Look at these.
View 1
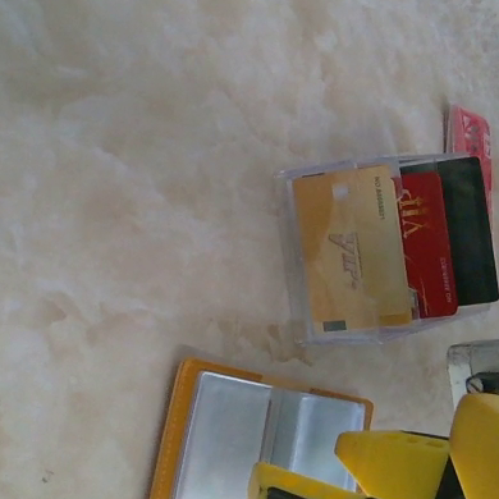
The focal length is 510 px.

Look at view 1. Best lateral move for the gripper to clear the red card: left.
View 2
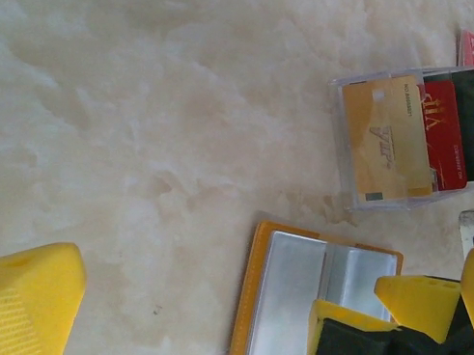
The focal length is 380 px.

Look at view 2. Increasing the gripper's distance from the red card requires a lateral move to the left.
